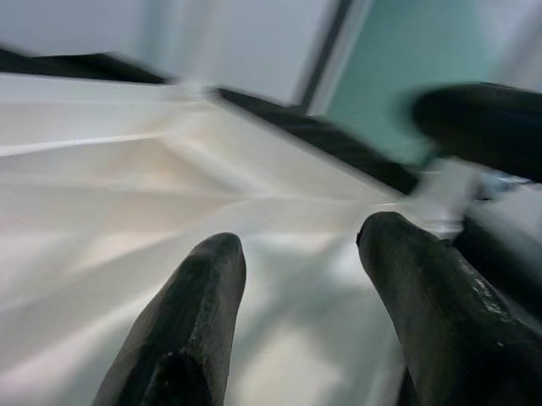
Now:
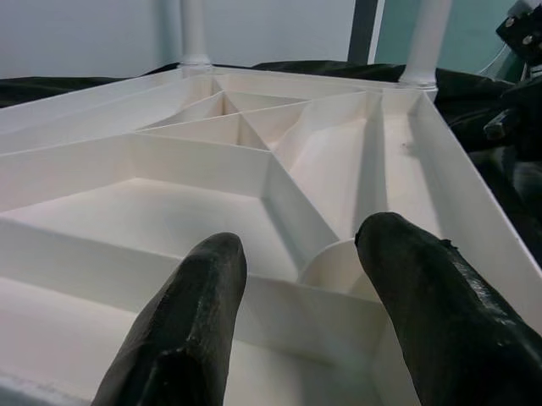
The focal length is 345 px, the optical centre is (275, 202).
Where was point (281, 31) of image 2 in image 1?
[243, 62]
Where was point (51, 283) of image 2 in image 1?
out of view
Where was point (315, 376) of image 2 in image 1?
out of view
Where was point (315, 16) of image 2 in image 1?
[281, 57]
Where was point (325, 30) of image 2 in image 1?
[288, 74]
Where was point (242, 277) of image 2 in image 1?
on the gripper
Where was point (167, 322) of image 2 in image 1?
on the gripper
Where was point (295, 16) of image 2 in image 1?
[261, 51]
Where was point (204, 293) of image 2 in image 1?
on the gripper
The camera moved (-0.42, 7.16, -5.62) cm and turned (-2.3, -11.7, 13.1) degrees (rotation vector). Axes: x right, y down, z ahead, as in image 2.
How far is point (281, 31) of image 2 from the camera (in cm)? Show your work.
Same point in image 1: (243, 62)
Lens distortion: small
With the camera's turn undone = (243, 62) rotated by (2.3, 11.7, -13.1) degrees = (280, 50)
Parallax in y = 50 − 31 = 19 px
Pixels from centre = 50 − 202 = -152 px
Depth = (focal length × move down − pixels from centre × move ahead) / parallax = (345 × 7.16 − (-152) × (-5.62)) / 19 = (2470.2 − 854.24) / 19 = 1615.96 / 19 = 85.1 cm
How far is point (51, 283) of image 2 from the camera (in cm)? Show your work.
Same point in image 1: out of view, so can't triangulate
Depth by eye ≈ 14.4 cm
